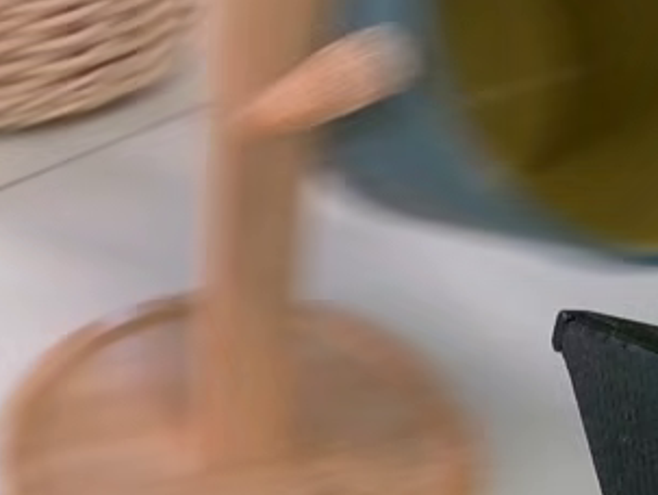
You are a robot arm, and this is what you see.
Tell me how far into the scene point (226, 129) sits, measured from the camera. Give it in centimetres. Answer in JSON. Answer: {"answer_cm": 16.6}
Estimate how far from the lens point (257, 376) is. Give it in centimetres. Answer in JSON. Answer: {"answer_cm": 20.9}
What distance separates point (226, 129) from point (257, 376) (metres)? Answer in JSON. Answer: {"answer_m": 0.070}
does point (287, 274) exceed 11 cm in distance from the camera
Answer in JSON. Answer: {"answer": true}
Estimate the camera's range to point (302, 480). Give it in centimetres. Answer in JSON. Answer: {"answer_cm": 22.8}
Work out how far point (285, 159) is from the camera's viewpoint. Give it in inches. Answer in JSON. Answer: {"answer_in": 6.9}
